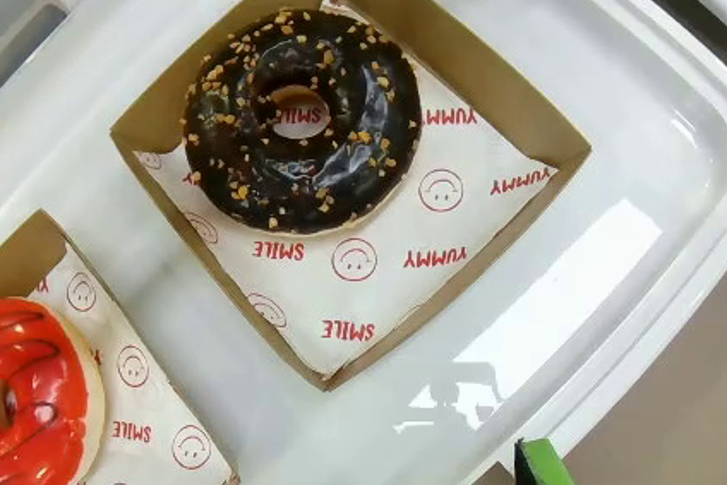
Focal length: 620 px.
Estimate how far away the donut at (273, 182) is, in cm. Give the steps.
Physical size ~ 9.1 cm
Edge pixels: (182, 120), (419, 120)
Apparent size = 419 - 182 = 237 px
Depth = focal length * physical size / apparent size = 620 * 9.1 / 237 = 23.8 cm
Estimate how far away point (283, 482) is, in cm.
23.9
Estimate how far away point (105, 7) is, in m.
0.286
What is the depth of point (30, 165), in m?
0.288
